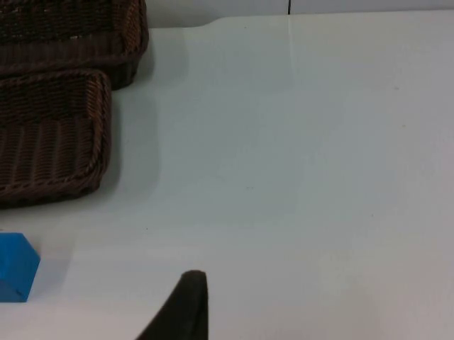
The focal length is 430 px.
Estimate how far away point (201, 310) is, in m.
0.10
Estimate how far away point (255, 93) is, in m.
0.60
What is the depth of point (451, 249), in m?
0.43
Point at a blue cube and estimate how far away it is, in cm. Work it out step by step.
Pixel: (19, 260)
Opposite edges: (19, 234), (19, 302)
Apparent size = 302 - 234 = 68 px
Actual size: about 6.6 cm
Distance from the camera = focal length * actual size / apparent size = 430 * 6.6 / 68 = 41.7 cm
